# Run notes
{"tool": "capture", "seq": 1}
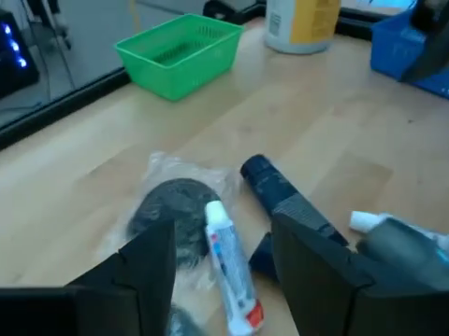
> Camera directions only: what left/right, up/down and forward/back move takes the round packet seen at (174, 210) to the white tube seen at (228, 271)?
40 millimeters to the right; 34 millimeters down; 57 millimeters back
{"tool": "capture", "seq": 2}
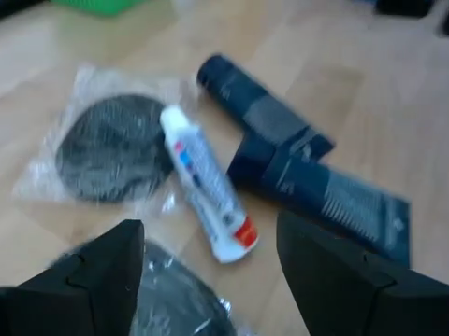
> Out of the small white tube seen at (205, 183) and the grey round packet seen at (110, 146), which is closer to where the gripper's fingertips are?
the small white tube
